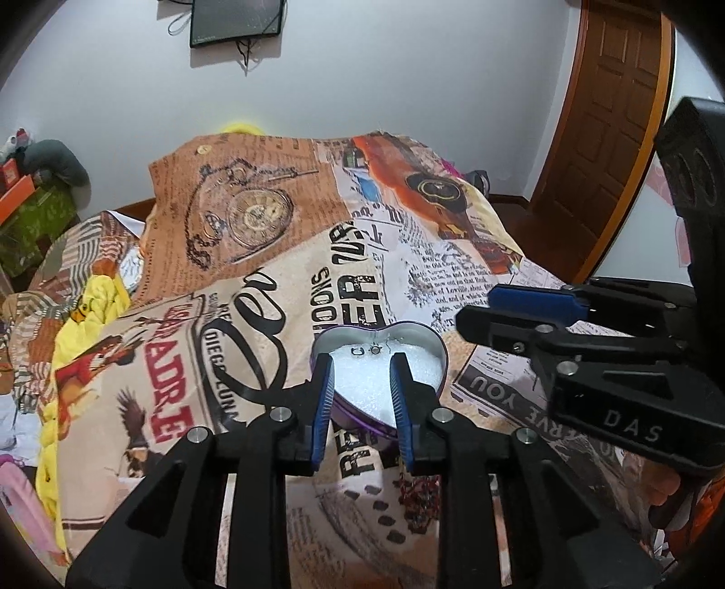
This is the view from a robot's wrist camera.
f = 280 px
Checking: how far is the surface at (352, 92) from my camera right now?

about 110 cm

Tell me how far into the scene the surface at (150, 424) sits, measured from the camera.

about 15 cm

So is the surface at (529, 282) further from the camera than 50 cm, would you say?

no

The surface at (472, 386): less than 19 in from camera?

yes

